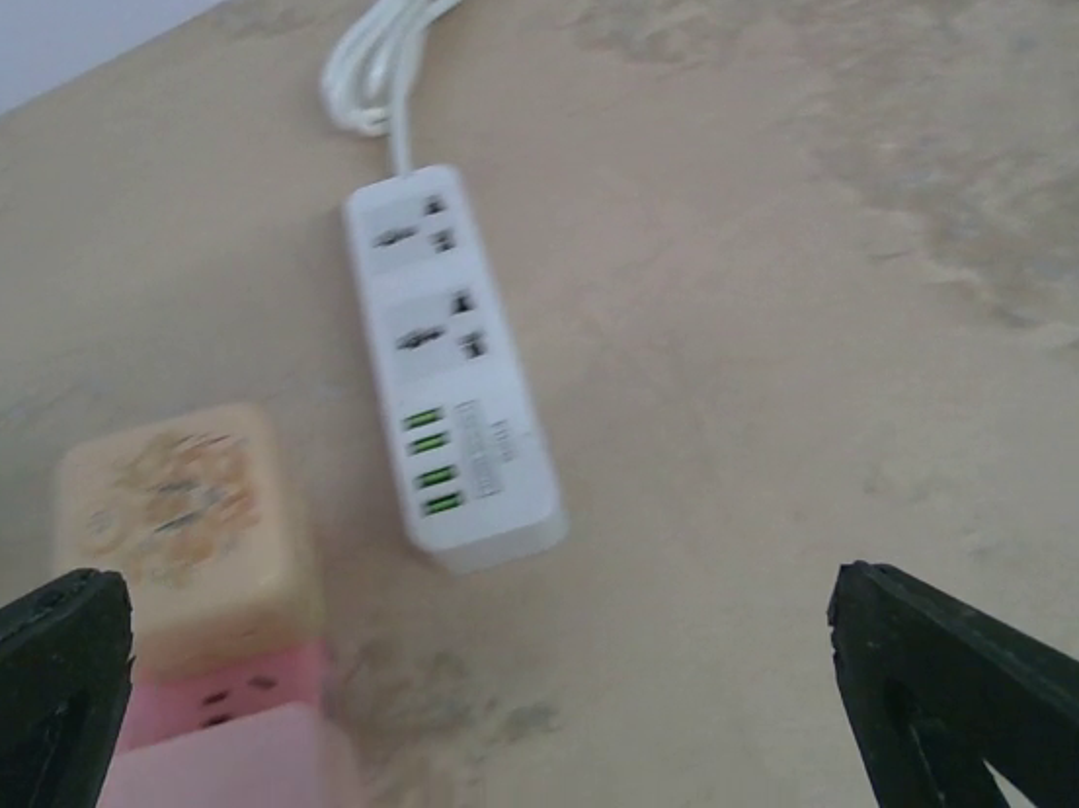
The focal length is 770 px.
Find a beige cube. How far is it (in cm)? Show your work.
Location: (178, 504)
Endpoints: (147, 426), (218, 666)
Size in pixels = sqrt((218 - 147)**2 + (666 - 426)**2) = 250 px
True size ~ 6.9 cm
Depth = focal length * true size / size in pixels = 770 * 6.9 / 250 = 21.3 cm
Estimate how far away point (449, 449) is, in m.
0.25
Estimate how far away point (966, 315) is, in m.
0.27
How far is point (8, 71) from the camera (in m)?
0.44
